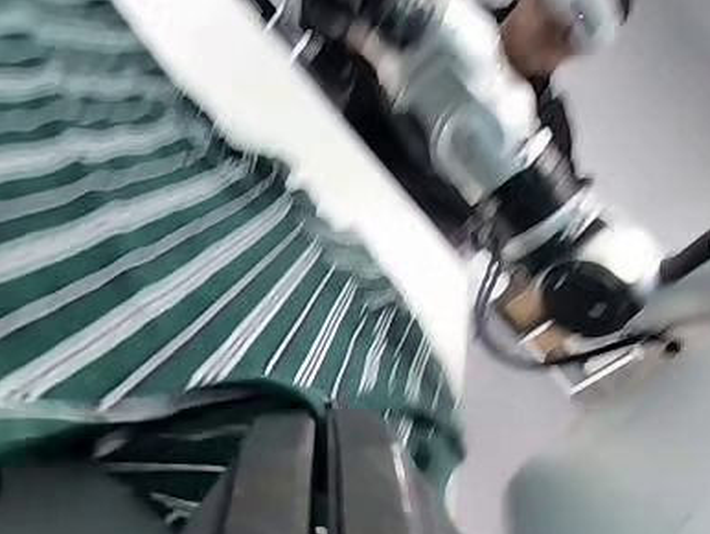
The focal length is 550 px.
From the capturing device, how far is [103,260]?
0.209m

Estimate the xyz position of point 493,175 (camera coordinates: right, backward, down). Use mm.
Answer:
(97, -422, -62)

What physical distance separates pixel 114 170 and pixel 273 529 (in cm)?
23.6

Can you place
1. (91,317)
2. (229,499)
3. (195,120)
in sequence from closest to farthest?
(229,499) → (91,317) → (195,120)

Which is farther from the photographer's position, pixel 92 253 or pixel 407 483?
pixel 92 253

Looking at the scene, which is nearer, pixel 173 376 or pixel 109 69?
pixel 173 376

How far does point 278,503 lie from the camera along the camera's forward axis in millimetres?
63

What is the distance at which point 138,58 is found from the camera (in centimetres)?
37.9

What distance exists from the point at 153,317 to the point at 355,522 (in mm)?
169

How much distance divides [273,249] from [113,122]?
10.8 centimetres

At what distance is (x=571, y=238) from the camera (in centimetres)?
41.7

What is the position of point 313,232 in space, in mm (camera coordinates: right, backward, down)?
(-30, -398, -23)

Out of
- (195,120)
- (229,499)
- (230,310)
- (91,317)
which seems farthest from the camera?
(195,120)

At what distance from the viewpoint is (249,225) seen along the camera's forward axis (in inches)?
13.15

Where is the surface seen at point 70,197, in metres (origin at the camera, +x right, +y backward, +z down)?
(-0.113, -0.218, -0.027)

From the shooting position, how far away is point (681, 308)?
0.407 metres

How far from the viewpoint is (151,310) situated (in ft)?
0.698

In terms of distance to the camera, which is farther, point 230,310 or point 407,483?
point 230,310

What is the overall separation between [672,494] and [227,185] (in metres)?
0.279

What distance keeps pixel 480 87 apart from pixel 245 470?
0.383 metres

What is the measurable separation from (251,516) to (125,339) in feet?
0.487

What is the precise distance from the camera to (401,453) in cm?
7.6

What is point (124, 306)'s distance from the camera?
20.1 cm
